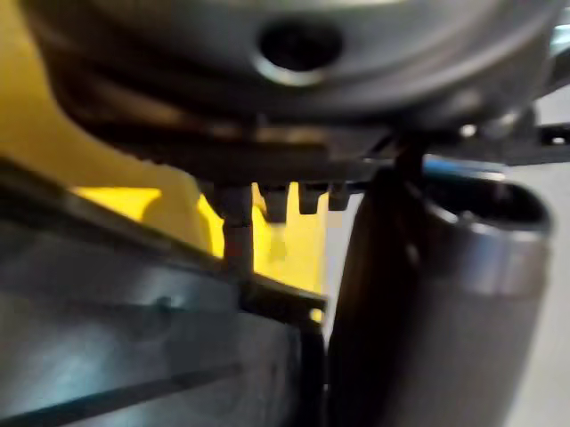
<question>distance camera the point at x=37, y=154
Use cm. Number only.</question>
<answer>7.6</answer>
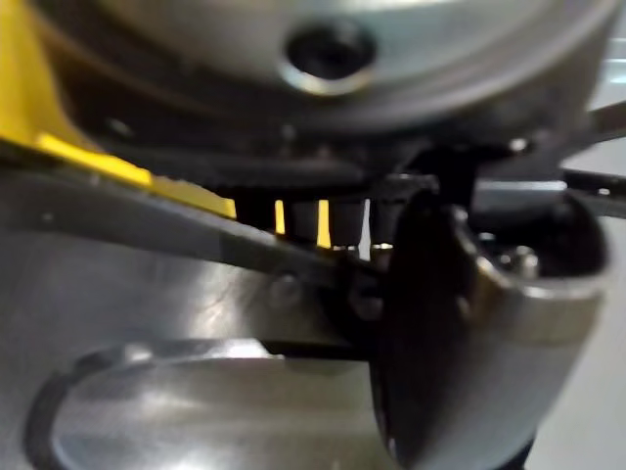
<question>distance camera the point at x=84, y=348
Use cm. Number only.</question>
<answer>6.8</answer>
